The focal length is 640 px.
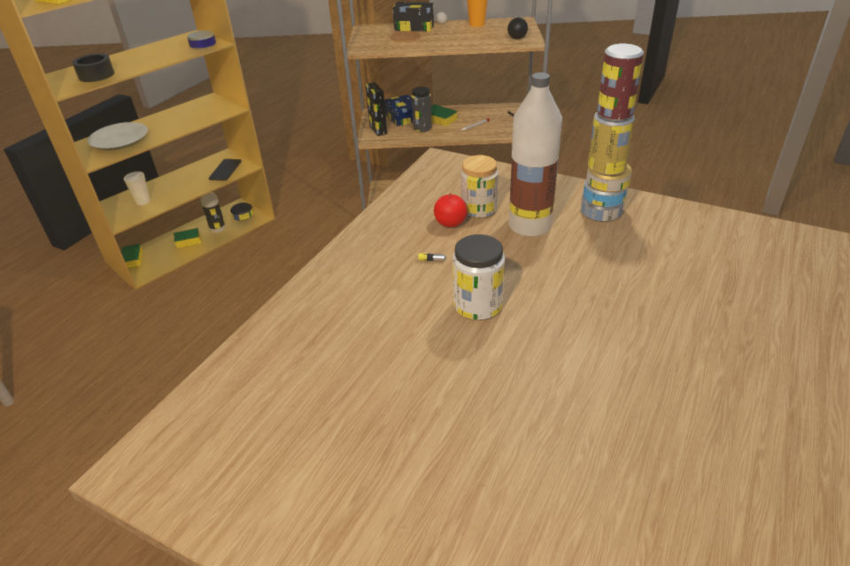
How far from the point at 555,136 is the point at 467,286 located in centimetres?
33.6

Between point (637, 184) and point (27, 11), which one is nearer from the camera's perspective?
point (27, 11)

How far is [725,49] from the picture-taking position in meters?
3.711

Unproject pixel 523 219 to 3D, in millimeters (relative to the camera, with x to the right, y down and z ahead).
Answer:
(195, -125, 1266)

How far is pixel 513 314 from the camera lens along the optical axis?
43.57 inches

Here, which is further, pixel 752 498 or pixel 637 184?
pixel 637 184

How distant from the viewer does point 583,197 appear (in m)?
1.323

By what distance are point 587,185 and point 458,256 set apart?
407 mm

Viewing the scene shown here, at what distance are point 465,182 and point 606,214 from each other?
29.1 cm

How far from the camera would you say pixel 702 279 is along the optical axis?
1.156 metres

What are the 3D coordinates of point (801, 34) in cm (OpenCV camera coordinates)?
(225.1, -148.4, 383.6)

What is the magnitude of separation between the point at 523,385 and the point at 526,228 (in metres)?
0.399

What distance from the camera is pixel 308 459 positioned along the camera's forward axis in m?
0.893

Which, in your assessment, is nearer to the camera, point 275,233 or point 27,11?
point 27,11

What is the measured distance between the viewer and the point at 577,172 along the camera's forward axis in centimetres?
268.9

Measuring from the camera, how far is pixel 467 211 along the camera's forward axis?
1306 mm

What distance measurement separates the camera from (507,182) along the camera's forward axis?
4.758 feet
